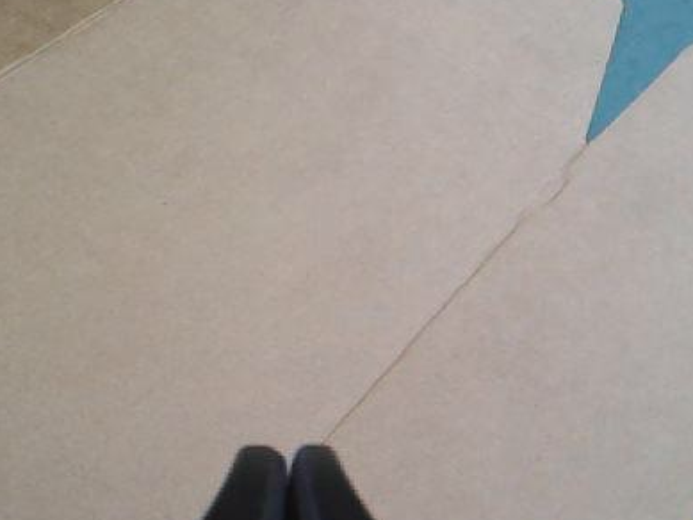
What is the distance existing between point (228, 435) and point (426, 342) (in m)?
0.074

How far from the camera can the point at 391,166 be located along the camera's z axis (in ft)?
1.126

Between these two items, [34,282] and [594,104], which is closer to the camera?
[34,282]

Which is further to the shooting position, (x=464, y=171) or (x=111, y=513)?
(x=464, y=171)

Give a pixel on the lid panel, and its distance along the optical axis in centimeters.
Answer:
(155, 248), 30.7 centimeters

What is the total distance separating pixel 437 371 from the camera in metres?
0.292

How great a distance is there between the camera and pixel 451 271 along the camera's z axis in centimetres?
31.7

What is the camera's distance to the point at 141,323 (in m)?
0.289

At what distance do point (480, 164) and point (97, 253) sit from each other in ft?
0.493

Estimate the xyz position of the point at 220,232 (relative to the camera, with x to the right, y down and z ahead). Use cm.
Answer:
(-4.6, -1.0, 31.5)

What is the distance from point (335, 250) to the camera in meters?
0.316

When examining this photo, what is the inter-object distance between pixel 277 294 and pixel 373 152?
78 millimetres

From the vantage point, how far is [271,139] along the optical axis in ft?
1.128

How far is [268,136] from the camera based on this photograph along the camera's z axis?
0.345 meters

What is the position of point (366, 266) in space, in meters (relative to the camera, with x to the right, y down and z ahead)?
(0.007, 0.002, 0.313)

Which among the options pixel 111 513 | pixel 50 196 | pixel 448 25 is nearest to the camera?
pixel 111 513

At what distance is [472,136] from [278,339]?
0.124 m

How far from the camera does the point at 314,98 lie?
0.360m
